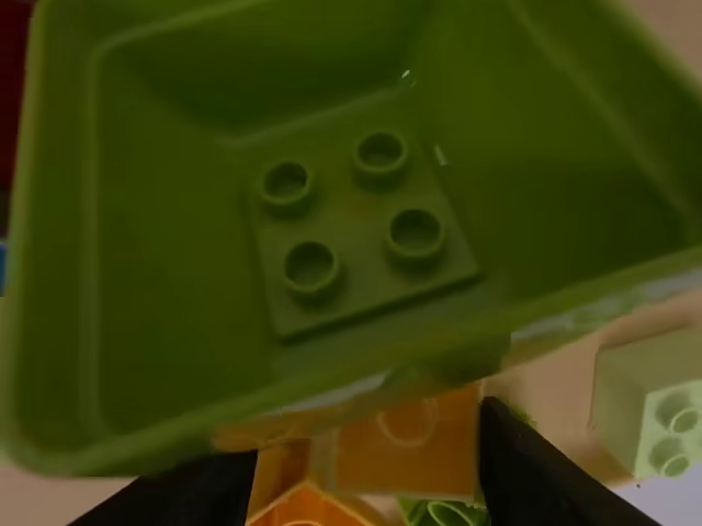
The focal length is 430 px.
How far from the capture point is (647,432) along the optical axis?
0.11 m

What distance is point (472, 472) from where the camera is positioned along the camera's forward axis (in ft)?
0.27

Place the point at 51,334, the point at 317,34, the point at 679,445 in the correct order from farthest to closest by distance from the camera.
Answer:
1. the point at 679,445
2. the point at 317,34
3. the point at 51,334

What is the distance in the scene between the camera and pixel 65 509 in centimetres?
11.5

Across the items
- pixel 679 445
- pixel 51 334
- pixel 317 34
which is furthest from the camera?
pixel 679 445

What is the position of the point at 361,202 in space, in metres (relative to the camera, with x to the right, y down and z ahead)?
(0.000, -0.012, 0.076)

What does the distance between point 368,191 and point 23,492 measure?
0.12 meters

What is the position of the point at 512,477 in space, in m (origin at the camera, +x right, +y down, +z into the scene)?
(0.025, 0.035, 0.070)

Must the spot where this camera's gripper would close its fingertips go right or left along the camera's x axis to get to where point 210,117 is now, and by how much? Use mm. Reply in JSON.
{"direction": "left", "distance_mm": 28}

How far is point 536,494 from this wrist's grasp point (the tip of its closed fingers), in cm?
4.2

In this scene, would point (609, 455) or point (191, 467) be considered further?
point (609, 455)

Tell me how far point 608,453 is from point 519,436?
0.271 ft

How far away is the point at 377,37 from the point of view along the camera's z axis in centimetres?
7.0

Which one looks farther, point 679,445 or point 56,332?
point 679,445

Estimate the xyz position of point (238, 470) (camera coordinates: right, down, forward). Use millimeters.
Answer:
(-22, 37, 78)

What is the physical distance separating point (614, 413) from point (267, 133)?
119 millimetres

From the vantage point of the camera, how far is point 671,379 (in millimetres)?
110

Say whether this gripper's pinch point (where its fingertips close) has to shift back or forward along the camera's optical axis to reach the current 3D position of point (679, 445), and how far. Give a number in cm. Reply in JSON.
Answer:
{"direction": "forward", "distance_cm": 2.3}

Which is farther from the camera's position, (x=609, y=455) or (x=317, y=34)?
(x=609, y=455)

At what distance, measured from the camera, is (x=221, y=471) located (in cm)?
6.9

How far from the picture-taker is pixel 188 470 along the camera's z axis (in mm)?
62

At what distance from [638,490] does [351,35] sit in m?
0.18

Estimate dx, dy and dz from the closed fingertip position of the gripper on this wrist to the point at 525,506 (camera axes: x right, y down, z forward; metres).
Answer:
(0.025, 0.003, -0.029)

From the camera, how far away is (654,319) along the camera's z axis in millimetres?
118

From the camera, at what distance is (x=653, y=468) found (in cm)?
12.0

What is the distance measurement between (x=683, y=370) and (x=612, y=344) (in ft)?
0.06
